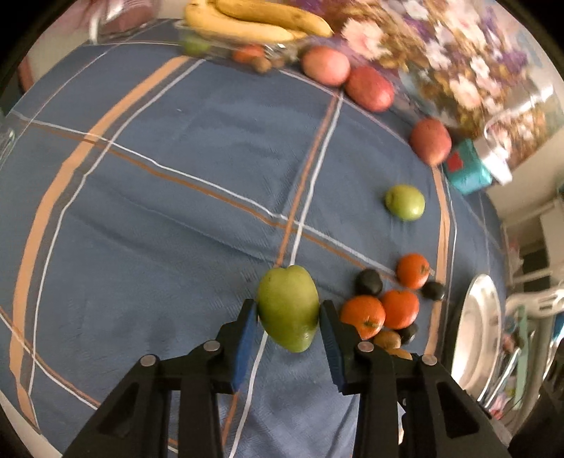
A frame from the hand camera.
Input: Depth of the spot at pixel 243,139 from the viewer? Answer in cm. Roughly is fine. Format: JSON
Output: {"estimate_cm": 18}
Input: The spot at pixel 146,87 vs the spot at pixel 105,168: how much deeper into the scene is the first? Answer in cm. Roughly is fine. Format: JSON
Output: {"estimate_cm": 3}
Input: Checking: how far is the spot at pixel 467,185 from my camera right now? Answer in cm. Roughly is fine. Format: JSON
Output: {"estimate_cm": 29}
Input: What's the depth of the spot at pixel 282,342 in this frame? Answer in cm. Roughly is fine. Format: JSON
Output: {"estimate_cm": 12}
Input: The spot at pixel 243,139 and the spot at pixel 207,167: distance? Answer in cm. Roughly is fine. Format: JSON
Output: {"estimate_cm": 5}
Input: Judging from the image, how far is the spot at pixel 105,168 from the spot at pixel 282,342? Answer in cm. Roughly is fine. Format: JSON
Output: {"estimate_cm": 20}
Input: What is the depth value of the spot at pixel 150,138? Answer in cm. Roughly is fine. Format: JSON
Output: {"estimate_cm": 15}
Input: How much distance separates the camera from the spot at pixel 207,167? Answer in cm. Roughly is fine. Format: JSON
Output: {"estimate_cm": 16}
